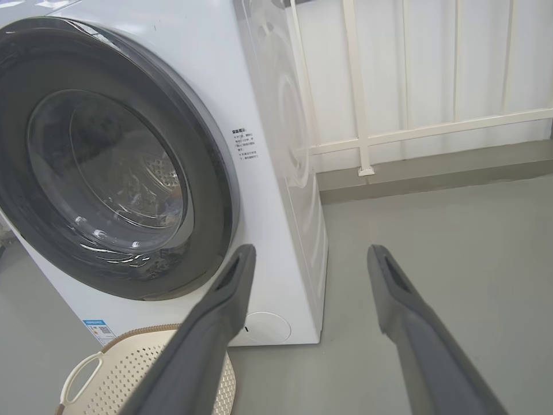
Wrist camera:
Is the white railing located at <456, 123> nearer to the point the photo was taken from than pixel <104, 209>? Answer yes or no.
No
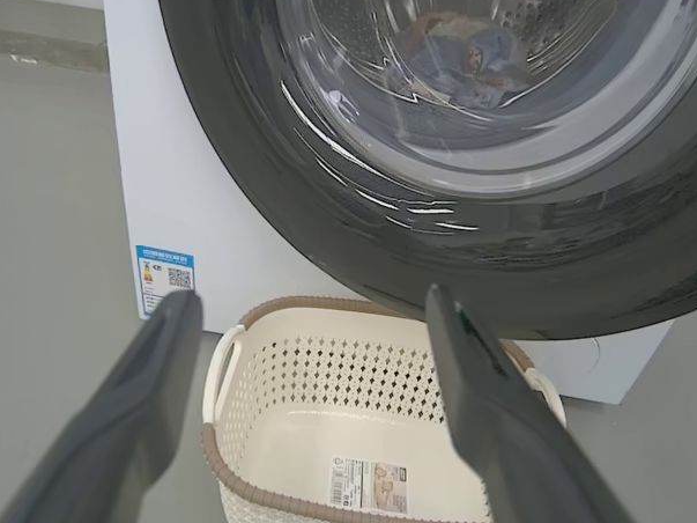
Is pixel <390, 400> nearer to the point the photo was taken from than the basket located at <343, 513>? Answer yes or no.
No
